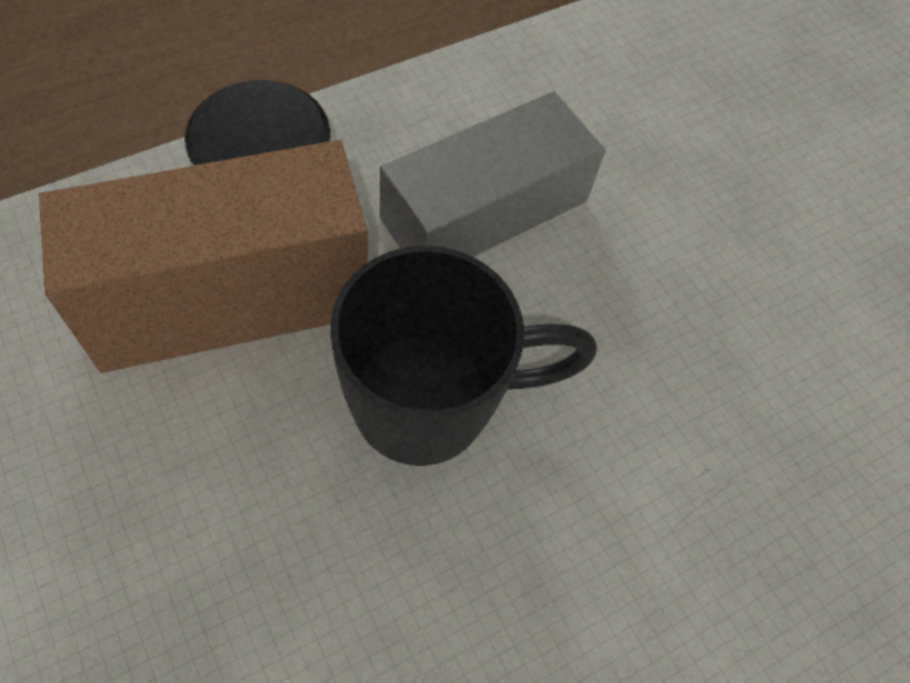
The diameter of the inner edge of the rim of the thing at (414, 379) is 80 millimetres.
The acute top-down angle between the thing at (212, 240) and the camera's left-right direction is 16°.
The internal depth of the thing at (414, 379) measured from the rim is 76 millimetres.
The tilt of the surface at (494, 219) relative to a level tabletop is 90°.
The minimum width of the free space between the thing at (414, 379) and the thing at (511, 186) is 32 millimetres.
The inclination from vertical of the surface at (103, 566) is 90°.
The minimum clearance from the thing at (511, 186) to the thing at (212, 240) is 22 millimetres.
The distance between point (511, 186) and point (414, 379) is 117 millimetres.
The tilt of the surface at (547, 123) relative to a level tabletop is 0°.
